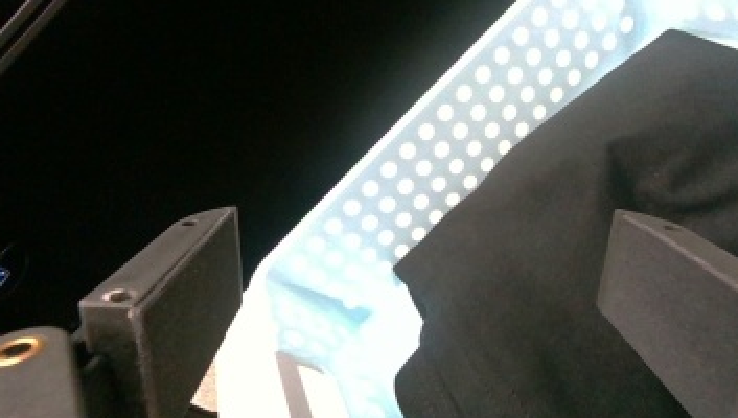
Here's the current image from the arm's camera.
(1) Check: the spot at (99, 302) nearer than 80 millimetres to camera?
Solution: Yes.
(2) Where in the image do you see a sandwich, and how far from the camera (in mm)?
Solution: Not in frame.
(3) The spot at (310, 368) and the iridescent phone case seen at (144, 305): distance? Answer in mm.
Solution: Iridescent phone case not visible.
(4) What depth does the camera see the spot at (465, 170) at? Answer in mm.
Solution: 277
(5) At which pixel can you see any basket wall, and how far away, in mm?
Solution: (425, 178), 271 millimetres
